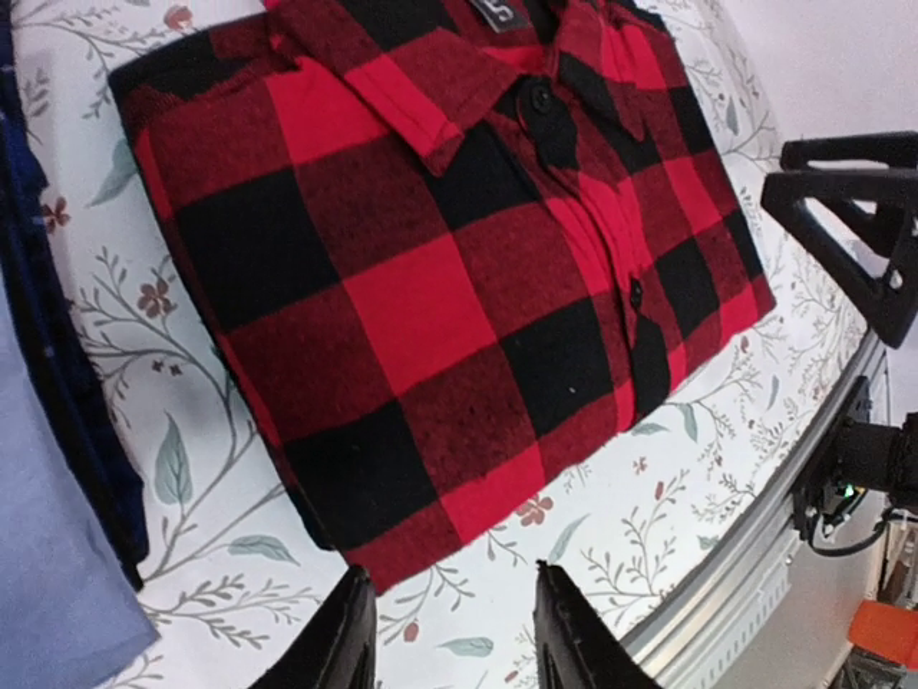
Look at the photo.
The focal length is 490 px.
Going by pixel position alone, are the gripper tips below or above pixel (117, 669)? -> above
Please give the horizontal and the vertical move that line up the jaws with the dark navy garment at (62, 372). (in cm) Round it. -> 12 centimeters to the left; 3 centimeters up
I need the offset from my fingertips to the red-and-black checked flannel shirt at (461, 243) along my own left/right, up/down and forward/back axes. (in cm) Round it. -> 0 centimeters to the right; 5 centimeters up; 9 centimeters forward
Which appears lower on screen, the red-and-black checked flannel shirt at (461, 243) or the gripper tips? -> the gripper tips
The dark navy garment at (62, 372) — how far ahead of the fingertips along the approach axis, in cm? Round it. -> 4 centimeters
